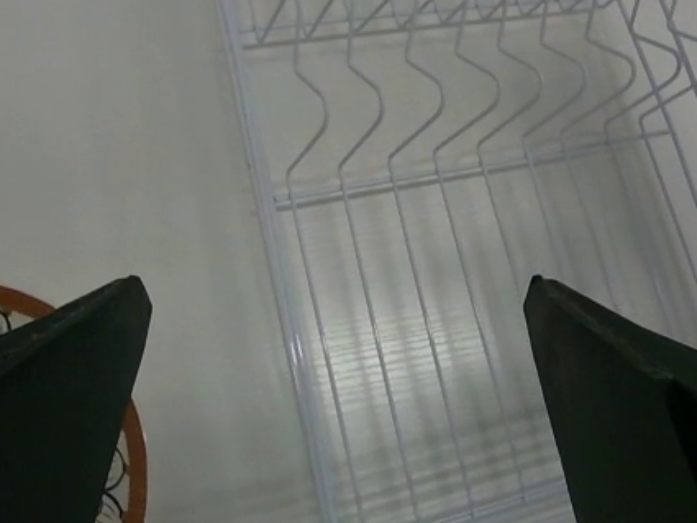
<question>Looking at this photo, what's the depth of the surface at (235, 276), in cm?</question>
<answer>Close to 37.3cm.</answer>
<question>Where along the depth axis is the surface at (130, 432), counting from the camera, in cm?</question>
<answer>Roughly 32.3cm from the viewpoint.</answer>
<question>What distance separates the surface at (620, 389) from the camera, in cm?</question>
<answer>The surface at (620, 389) sits about 9.6cm away.</answer>
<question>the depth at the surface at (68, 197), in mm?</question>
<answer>Roughly 366mm.</answer>
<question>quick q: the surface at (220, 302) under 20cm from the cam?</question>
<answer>No</answer>
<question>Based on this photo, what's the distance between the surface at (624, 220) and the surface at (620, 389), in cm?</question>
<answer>That's roughly 36.2cm.</answer>
